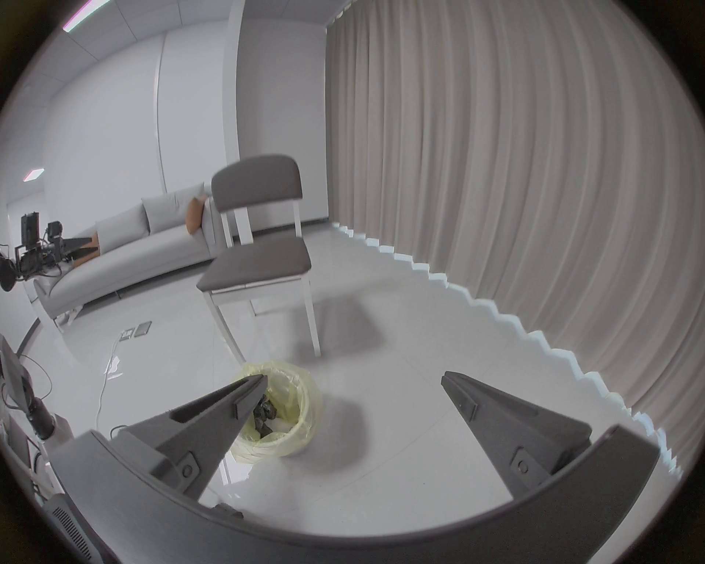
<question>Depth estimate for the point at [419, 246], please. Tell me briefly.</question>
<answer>1437 millimeters, roughly.</answer>
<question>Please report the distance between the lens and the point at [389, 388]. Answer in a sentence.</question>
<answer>Its depth is about 671 millimeters.</answer>
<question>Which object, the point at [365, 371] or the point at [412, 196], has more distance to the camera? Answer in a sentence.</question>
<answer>The point at [412, 196] is further.</answer>
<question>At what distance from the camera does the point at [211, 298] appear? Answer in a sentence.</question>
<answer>The camera is 535 millimeters from the point at [211, 298].</answer>
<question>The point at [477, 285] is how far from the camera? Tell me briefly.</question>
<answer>Estimated at 1048 millimeters.</answer>
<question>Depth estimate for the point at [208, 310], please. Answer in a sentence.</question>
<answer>I'd estimate 1069 millimeters.</answer>
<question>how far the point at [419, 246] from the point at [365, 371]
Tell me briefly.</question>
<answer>Estimated: 1066 millimeters.</answer>
